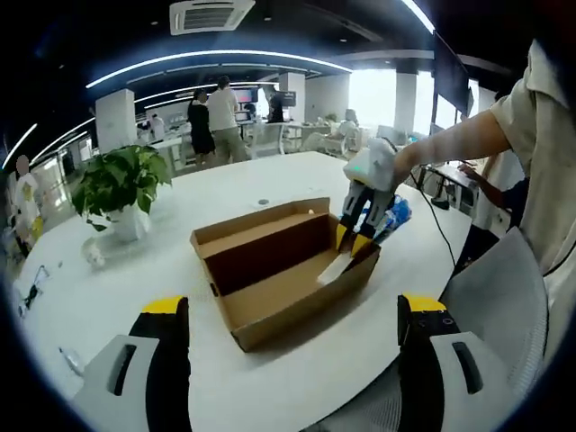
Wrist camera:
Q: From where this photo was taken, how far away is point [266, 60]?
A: Looks like 158.8 in.
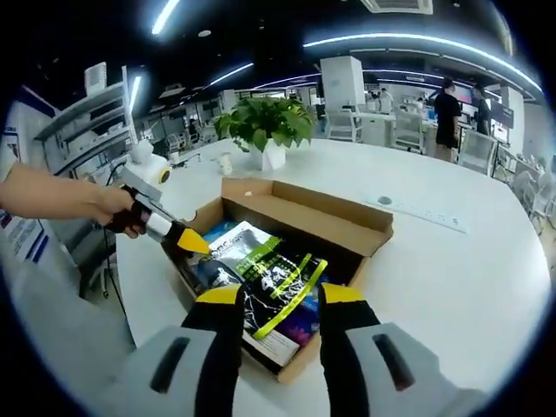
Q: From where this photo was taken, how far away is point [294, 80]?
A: Looks like 202.8 in.
